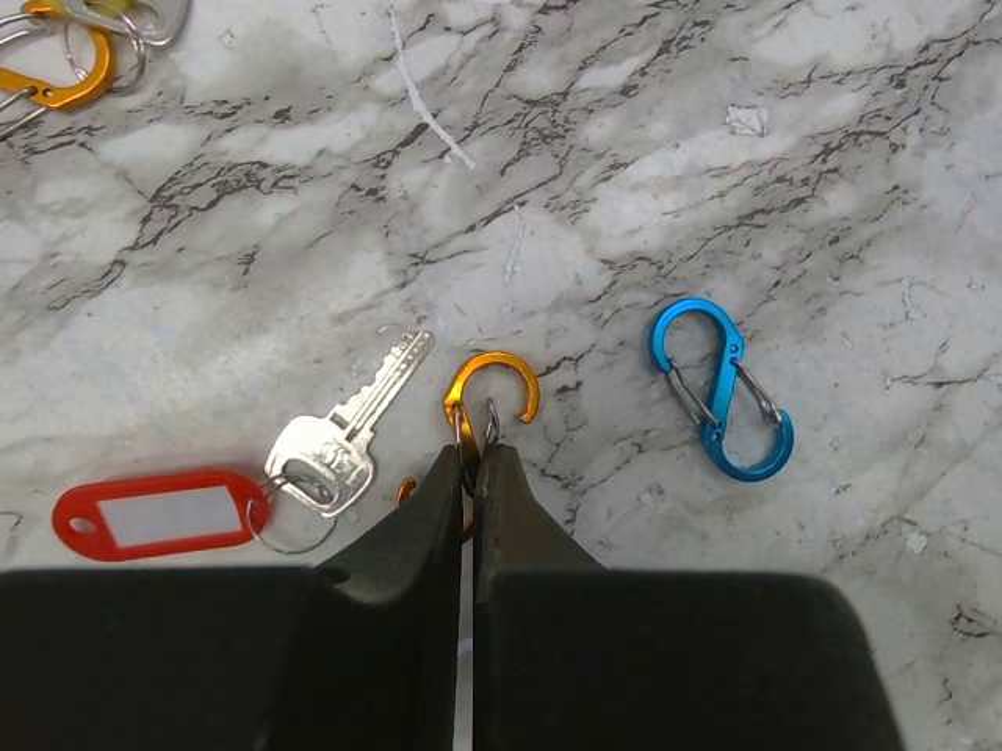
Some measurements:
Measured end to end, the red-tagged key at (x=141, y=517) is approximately 49 millimeters.
